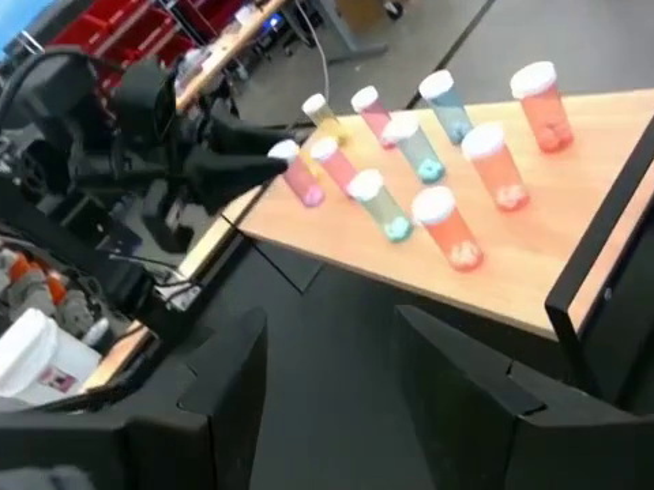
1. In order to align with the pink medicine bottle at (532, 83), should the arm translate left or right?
Easy: right.
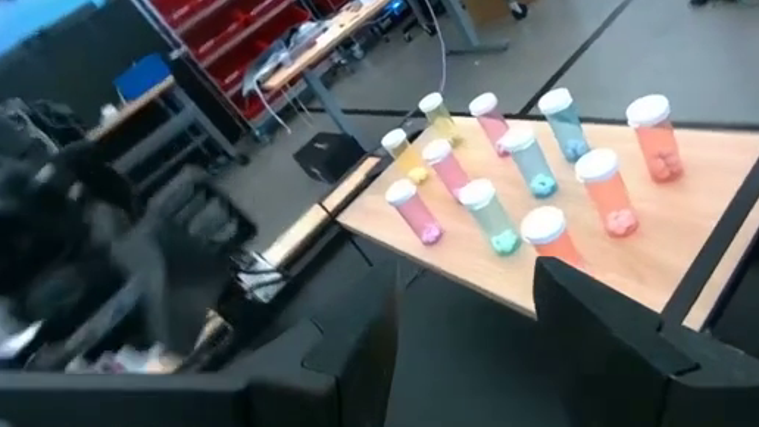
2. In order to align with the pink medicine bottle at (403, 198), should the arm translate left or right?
Easy: left.
